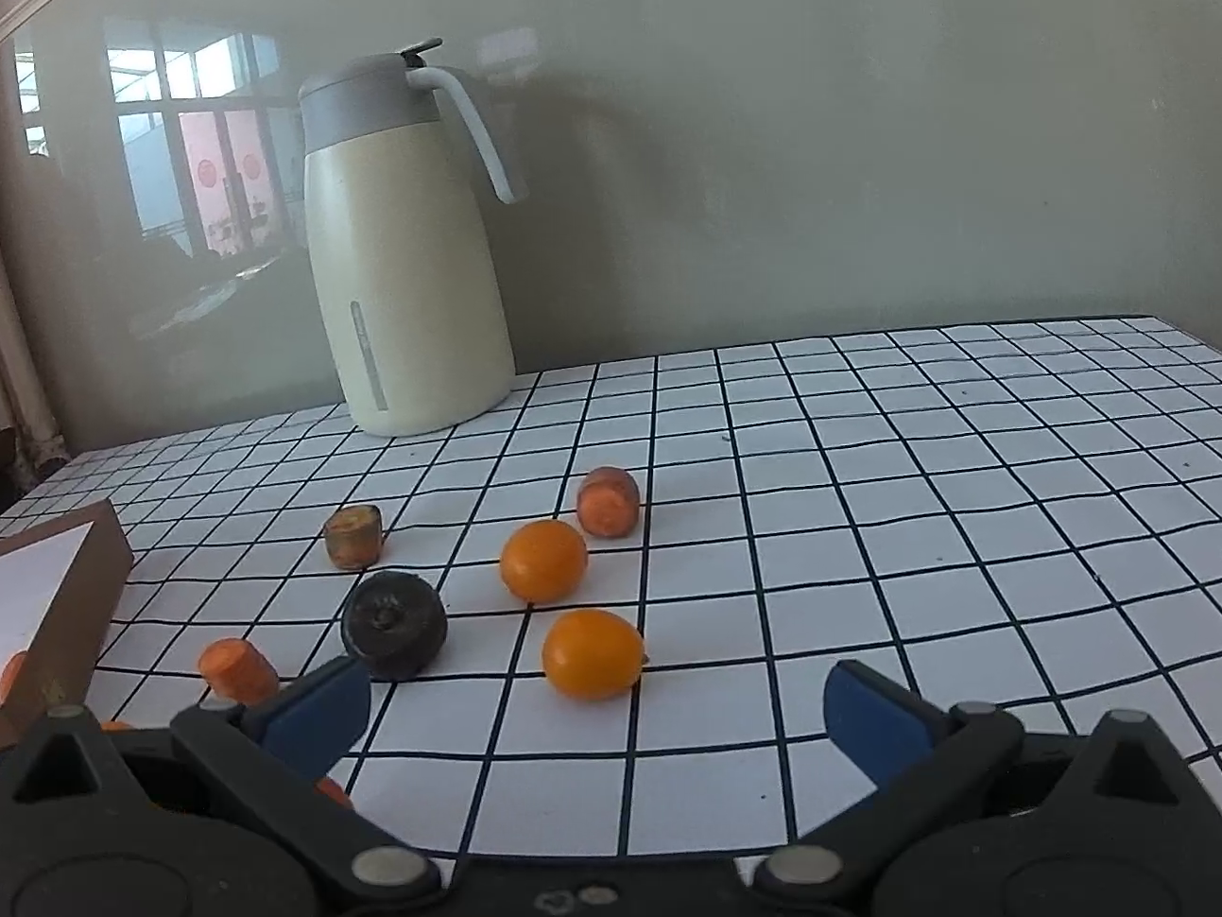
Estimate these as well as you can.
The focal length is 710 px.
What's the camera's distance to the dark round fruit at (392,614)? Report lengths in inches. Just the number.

10.1

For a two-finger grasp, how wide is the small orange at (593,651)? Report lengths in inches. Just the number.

1.3

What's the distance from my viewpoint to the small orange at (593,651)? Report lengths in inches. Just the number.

8.8

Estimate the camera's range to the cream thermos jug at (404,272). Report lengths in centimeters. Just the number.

43.8

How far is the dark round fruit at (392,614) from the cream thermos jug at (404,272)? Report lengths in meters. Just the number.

0.271

